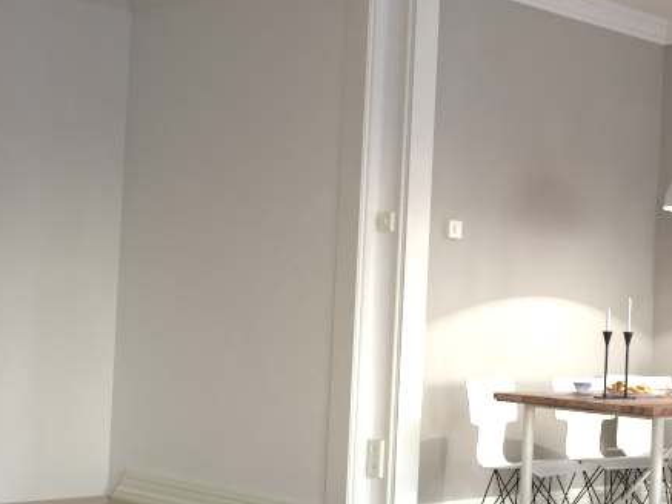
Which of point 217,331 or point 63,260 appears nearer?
point 217,331

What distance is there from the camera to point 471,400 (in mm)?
6179

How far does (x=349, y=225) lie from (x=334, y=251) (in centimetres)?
16

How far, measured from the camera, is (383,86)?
6279mm

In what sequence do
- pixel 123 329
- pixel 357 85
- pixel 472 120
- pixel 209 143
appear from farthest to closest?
pixel 123 329
pixel 209 143
pixel 472 120
pixel 357 85

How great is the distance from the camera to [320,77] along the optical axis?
6471 millimetres

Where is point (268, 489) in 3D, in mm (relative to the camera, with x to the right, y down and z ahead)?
(-320, 1139, 6583)

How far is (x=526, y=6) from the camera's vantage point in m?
6.93

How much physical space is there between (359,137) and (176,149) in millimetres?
1454

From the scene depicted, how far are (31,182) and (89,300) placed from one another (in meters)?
0.71

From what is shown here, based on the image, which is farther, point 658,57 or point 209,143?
point 658,57

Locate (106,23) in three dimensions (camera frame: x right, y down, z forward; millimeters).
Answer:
(-1236, -1242, 7637)

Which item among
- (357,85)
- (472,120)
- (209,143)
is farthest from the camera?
(209,143)

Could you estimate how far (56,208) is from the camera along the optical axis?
744 centimetres

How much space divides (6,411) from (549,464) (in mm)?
2906

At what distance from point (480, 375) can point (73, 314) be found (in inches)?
89.5

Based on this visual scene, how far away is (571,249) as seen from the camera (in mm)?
7169

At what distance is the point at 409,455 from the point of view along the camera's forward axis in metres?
6.18

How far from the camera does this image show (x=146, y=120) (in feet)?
24.8

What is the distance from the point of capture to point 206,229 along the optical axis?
7.08 metres

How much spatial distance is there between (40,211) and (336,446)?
2.22 metres

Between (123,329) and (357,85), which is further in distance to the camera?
(123,329)

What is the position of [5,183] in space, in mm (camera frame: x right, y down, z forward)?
(-1688, -350, 7251)
